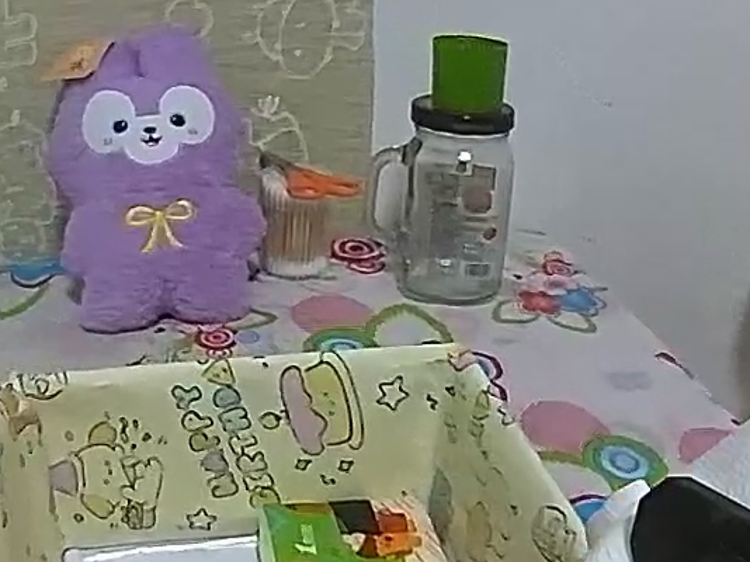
Once the photo is flipped top to bottom, which side of the frame holds the purple plush toy, left or right?
Answer:
left
With x growing to the right, is centre_x minus the purple plush toy's x less than zero?
Answer:
no
